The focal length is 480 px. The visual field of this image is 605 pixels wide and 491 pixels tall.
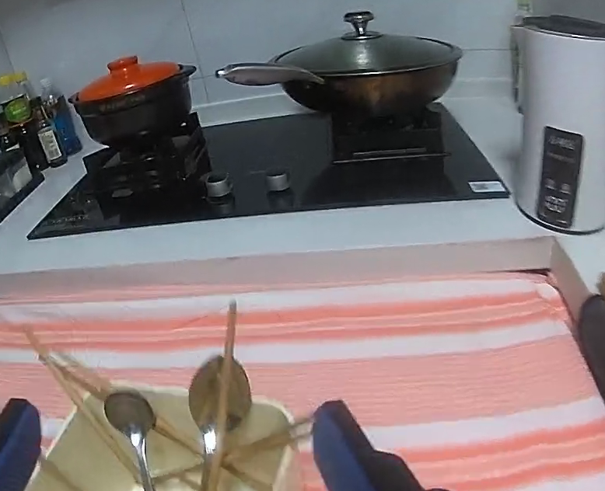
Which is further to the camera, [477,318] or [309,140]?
[309,140]

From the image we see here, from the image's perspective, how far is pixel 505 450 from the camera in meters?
0.366

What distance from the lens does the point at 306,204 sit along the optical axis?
2.176 ft

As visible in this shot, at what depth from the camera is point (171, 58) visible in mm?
1013

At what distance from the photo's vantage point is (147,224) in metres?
0.678

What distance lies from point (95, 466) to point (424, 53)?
69.2cm

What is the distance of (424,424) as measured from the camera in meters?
0.406

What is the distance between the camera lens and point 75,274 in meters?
0.604

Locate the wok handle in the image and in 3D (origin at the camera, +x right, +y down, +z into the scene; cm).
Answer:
(265,73), at (-3.5, -19.7, 52.4)

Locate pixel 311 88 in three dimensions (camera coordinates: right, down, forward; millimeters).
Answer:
(21, -228, 676)

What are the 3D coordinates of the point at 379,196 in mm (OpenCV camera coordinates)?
(109, -68, 661)

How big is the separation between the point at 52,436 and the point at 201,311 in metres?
0.227

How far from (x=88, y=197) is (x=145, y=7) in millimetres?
484

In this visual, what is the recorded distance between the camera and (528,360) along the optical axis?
446mm

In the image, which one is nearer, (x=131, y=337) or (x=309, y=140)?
(x=131, y=337)

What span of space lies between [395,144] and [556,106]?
1.023ft

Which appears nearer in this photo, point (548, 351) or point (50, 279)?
point (548, 351)

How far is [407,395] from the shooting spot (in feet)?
1.434
